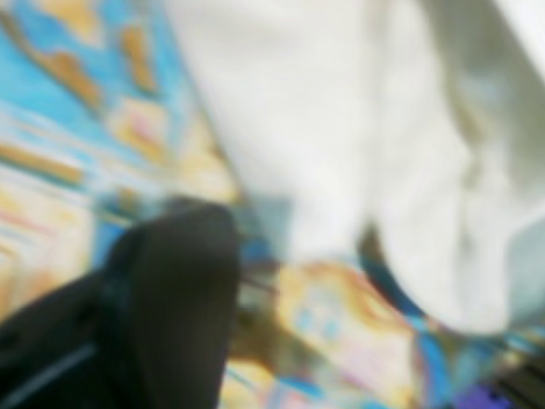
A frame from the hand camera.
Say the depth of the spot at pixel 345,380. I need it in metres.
0.170
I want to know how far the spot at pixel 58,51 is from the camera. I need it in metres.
0.155
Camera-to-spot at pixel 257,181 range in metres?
0.157
